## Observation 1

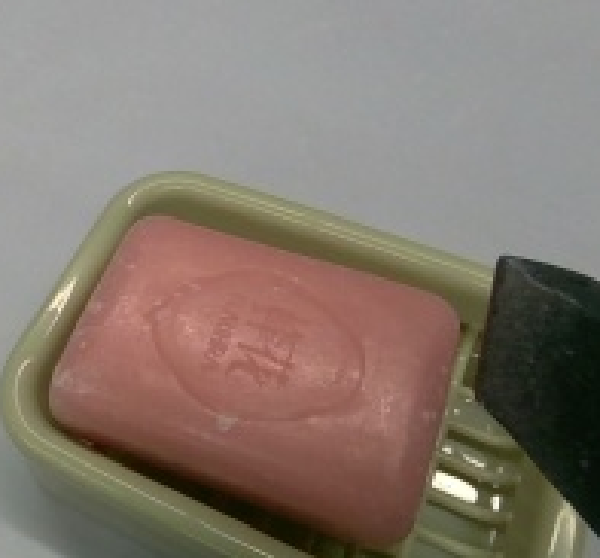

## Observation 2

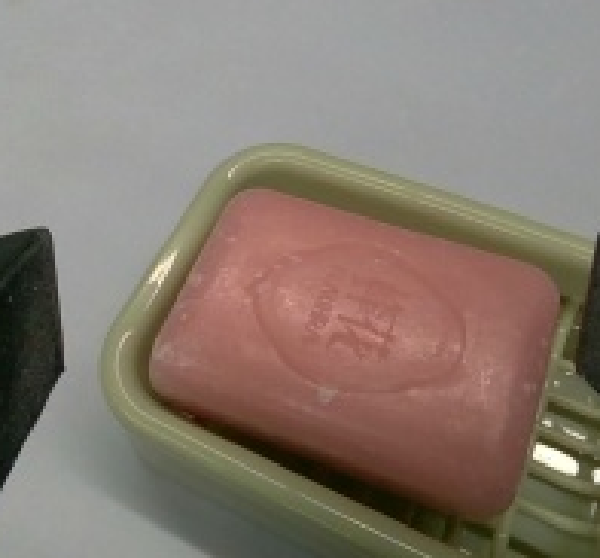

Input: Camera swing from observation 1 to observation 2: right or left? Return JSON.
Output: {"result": "left"}
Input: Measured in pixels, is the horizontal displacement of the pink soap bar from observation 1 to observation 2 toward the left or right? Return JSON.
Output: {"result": "right"}
